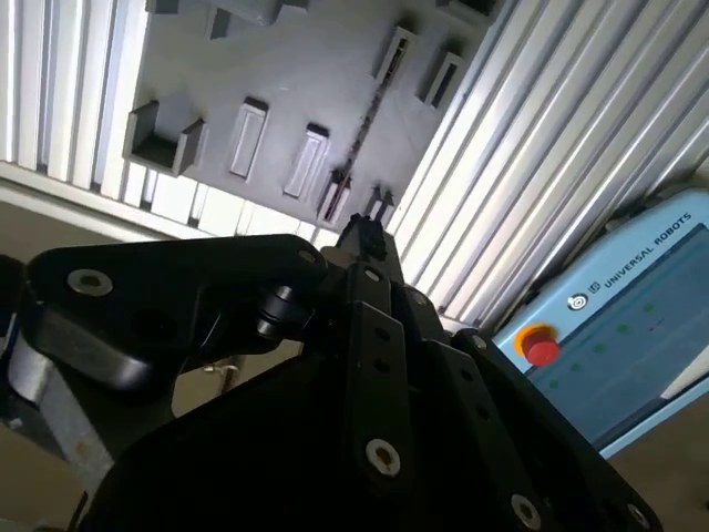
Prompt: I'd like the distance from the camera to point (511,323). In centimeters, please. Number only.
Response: 38.4

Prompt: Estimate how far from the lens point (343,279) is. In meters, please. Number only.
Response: 0.117

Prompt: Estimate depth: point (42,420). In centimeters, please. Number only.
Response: 7.2

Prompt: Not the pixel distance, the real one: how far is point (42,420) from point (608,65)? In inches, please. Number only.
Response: 14.7

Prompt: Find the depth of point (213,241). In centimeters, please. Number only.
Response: 9.8

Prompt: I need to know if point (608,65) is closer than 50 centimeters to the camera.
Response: Yes

